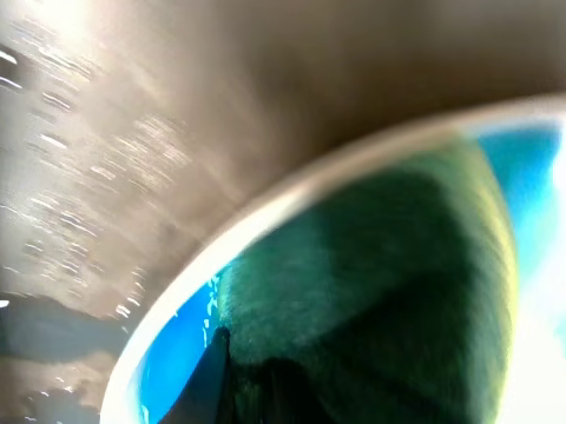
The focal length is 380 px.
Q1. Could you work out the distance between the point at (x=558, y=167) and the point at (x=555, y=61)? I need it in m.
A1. Close to 0.027 metres.

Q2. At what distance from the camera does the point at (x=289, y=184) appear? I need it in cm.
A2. Looks like 8.6 centimetres.

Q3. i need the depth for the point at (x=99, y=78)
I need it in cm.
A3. 6.6 centimetres.

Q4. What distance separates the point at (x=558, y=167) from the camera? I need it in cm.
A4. Somewhere near 10.0 centimetres.

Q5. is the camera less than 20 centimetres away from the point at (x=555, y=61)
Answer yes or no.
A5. yes

